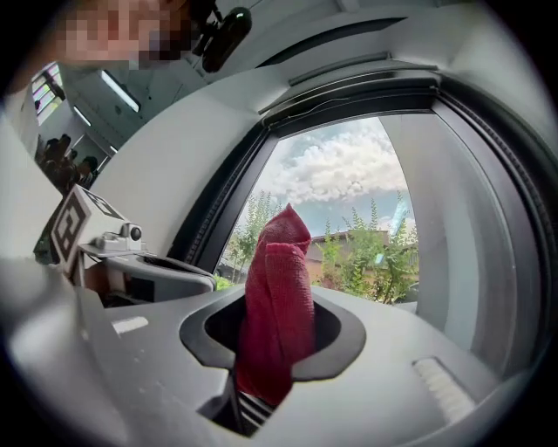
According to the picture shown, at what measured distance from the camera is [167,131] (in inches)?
9.55

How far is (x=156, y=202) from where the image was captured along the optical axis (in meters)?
0.24

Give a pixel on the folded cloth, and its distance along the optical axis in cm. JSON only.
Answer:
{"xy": [279, 300], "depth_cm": 6.9}

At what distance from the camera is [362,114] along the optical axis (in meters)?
0.35

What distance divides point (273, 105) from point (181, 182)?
492 millimetres

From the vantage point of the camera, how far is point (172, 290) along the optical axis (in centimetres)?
8.5

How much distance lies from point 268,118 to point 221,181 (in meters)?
0.38

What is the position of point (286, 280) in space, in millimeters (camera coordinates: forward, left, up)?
(71, -5, -34)

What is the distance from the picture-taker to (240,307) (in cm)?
7.9

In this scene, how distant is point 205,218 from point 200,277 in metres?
0.26

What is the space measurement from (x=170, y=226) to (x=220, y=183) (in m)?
0.18

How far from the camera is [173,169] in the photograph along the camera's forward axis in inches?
10.69

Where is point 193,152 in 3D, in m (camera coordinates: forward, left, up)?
(0.310, 0.240, 0.195)

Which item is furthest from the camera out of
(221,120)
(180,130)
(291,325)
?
(221,120)

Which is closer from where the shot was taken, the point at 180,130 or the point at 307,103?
the point at 180,130

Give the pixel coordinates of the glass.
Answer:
(357, 209)

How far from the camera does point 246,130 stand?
462mm

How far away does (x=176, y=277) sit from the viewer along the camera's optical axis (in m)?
0.09

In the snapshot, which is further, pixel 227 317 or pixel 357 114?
pixel 357 114
